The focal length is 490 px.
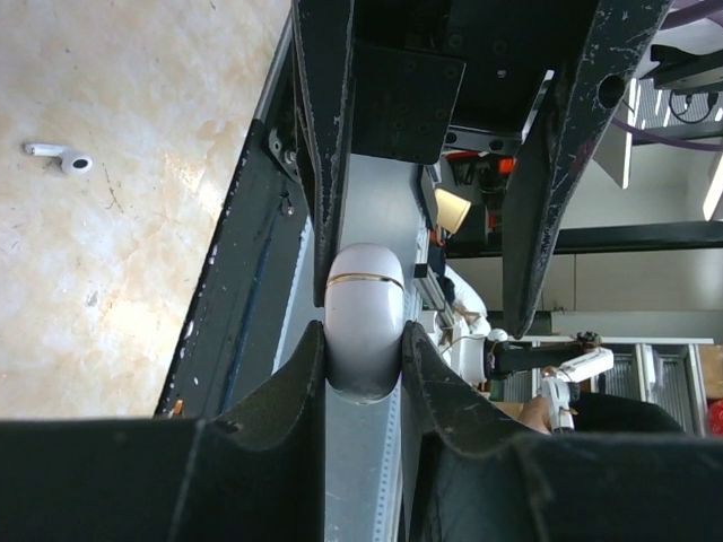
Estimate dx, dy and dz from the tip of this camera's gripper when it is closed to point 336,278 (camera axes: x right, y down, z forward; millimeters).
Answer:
(-9, -17, -14)

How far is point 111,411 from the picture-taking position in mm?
301

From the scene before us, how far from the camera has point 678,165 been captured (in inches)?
175.61

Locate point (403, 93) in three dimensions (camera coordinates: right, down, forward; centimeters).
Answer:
(1.6, -6.6, 18.2)

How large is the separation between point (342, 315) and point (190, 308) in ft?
0.900

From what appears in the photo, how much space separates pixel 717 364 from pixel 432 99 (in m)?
4.051

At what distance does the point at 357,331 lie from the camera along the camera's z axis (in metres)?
0.126

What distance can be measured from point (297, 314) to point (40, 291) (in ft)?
0.889

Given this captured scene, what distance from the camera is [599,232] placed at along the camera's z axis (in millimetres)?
4291

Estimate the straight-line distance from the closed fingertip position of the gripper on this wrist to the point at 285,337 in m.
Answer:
0.345

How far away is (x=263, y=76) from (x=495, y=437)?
1.533 ft

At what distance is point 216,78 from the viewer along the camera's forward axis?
1.331 feet

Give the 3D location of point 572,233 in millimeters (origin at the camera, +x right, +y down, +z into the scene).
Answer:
(1883, -339, 4325)

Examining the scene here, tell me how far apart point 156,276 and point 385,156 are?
0.209m

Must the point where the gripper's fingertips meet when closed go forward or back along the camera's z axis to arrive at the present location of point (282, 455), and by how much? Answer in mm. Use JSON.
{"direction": "back", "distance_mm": 90}

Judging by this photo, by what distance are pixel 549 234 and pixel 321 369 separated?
0.084 m

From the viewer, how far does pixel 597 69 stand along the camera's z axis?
139 mm

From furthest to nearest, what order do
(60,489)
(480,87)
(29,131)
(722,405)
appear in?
(722,405) → (29,131) → (480,87) → (60,489)

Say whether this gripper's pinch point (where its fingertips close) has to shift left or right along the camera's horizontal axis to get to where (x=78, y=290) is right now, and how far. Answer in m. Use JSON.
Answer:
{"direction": "left", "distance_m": 0.165}

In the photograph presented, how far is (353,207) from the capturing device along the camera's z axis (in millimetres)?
653

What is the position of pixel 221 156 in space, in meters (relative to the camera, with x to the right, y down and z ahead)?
(-0.117, -0.096, 0.409)

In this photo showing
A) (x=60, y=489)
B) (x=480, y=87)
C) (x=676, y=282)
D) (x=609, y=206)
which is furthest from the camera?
(x=609, y=206)

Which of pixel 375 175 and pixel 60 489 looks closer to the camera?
pixel 60 489

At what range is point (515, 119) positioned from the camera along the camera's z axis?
7.65 inches

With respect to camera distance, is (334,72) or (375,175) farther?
(375,175)

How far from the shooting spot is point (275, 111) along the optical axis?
47.1 centimetres

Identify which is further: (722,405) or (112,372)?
(722,405)
